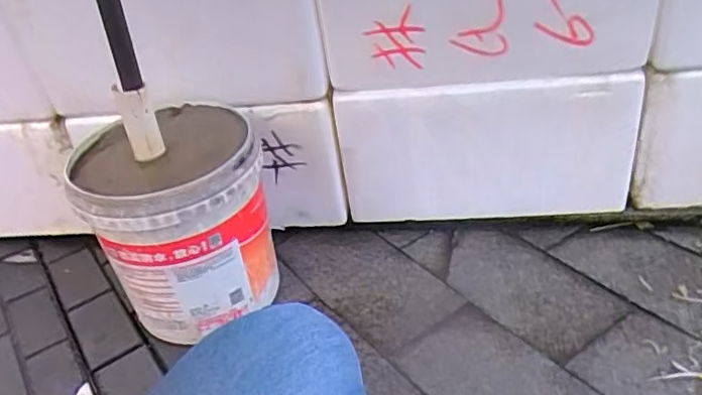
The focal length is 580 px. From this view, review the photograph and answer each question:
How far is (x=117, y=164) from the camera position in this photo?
3.703ft

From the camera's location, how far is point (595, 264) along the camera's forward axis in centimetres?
115.7

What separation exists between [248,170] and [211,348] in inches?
27.38

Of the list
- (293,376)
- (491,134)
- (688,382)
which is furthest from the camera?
(491,134)

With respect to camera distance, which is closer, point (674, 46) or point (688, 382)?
point (688, 382)

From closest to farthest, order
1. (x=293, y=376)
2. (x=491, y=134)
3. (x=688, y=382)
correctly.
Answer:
(x=293, y=376) < (x=688, y=382) < (x=491, y=134)

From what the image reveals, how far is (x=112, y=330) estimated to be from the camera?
1.233 meters

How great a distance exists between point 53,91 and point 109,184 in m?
0.375

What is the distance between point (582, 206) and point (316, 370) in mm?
1019

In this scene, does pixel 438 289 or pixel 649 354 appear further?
pixel 438 289

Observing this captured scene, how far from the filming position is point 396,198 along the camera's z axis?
4.383 ft

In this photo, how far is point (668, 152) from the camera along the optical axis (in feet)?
3.808

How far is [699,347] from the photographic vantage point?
95.2 centimetres

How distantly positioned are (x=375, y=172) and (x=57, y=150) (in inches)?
31.30

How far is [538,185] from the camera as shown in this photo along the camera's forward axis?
124.4 centimetres

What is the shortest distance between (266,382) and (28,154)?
53.77 inches

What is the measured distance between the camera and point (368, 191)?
4.448 ft

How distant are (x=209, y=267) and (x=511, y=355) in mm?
547

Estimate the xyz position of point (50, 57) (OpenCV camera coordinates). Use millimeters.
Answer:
(-660, -307, 1281)

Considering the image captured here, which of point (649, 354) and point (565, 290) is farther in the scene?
point (565, 290)

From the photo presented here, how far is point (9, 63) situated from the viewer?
4.391ft

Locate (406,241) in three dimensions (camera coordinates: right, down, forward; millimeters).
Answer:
(126, 99, 1316)

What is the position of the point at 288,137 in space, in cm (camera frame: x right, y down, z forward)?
(-14.4, -13.9, 135.2)
